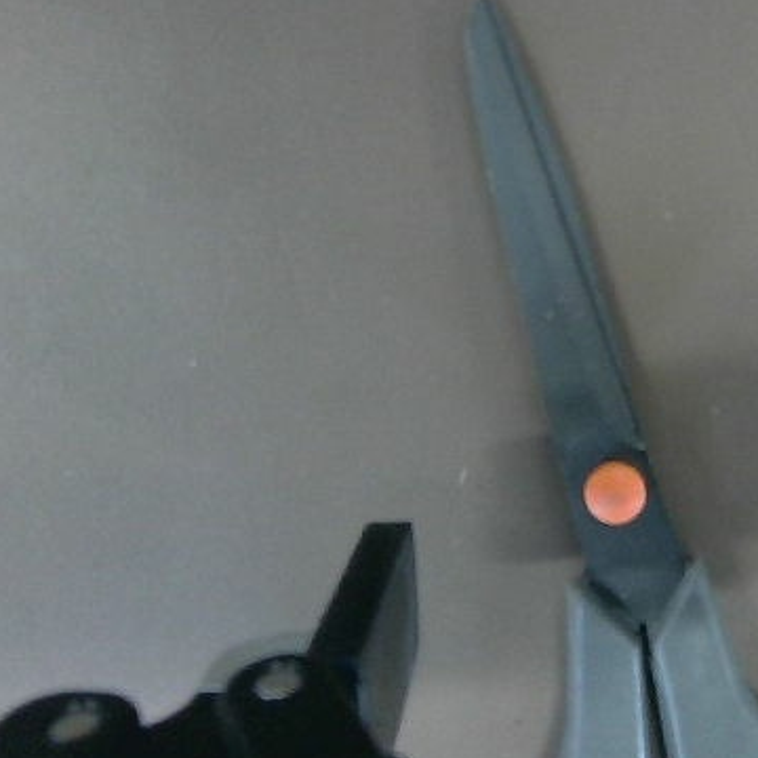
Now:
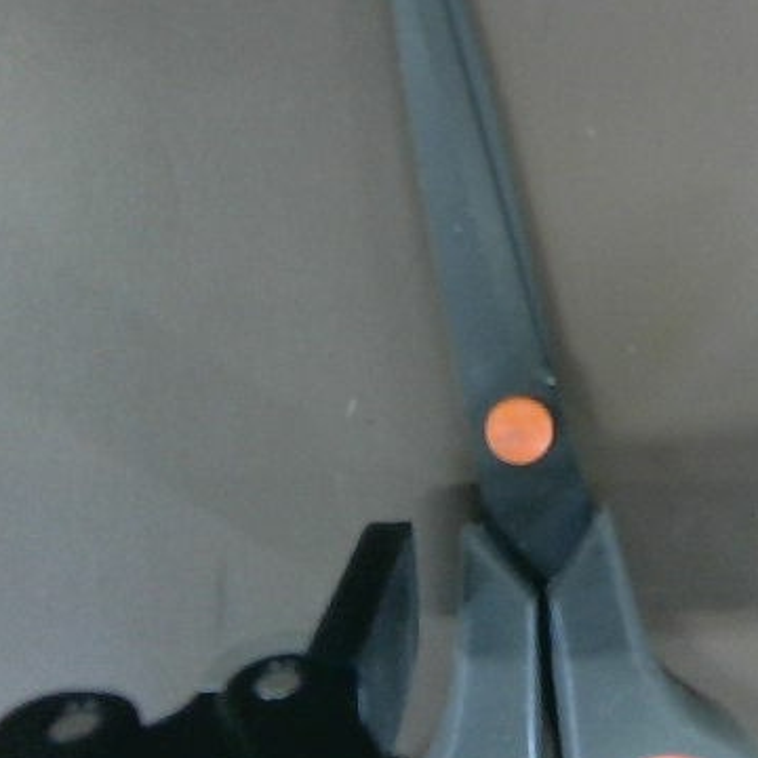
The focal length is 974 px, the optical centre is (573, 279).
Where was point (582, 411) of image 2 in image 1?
[672, 470]
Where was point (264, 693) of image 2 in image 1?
on the gripper
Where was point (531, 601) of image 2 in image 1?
[635, 646]
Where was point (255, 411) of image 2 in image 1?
[376, 487]
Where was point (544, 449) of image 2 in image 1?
[639, 510]
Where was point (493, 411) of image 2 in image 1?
[590, 477]
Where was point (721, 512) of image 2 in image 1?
out of view
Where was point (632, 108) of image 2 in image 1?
[703, 192]
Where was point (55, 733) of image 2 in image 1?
on the gripper
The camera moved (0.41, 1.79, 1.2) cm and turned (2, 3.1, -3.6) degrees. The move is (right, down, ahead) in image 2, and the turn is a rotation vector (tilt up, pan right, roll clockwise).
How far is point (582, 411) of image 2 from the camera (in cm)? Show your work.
Same point in image 1: (672, 470)
Lens distortion: small
With the camera's turn undone = (672, 470) rotated by (-2, -3.1, 3.6) degrees = (606, 509)
Disparity in y = 509 − 411 = 98 px
Pixels from centre = 509 − 279 = 230 px
Depth = (focal length × move down − pixels from centre × move ahead) ÷ disparity = (974 × 1.79 − 230 × 1.2) ÷ 98 = (1743.46 − 276) ÷ 98 = 1467.46 ÷ 98 = 15.0 cm
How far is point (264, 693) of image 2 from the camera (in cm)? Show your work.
Same point in image 1: it moves with the camera, so can't triangulate
Estimated depth ≈ 10.5 cm
